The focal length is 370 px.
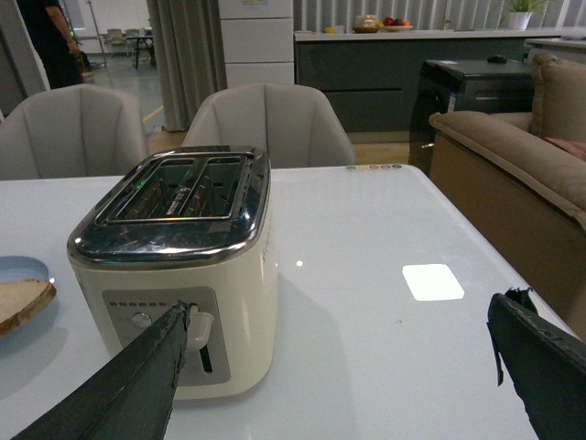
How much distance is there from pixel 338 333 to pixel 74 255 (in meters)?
0.297

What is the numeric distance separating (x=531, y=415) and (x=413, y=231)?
573mm

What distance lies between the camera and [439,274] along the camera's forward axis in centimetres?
53.3

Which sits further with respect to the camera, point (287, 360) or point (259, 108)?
point (259, 108)

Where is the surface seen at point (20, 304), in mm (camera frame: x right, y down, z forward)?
(-357, 105, 470)

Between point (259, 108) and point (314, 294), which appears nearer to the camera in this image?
point (314, 294)

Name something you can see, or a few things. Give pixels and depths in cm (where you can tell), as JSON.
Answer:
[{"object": "plate", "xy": [18, 268], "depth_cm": 54.3}, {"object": "bread", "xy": [23, 303]}, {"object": "toaster", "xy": [175, 266], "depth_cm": 25.5}]

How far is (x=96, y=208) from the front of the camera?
316mm

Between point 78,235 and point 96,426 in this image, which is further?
point 78,235

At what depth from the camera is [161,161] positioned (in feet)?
1.374

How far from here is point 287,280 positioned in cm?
52.4

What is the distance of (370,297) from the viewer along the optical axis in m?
0.492

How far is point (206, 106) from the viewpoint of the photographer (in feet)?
3.386

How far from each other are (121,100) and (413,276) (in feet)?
3.089

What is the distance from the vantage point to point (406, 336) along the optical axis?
17.06 inches

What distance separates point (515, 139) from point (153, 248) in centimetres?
136.4

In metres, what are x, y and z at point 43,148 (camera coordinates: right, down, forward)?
(-0.727, -0.219, 1.045)

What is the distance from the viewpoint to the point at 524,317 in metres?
0.085
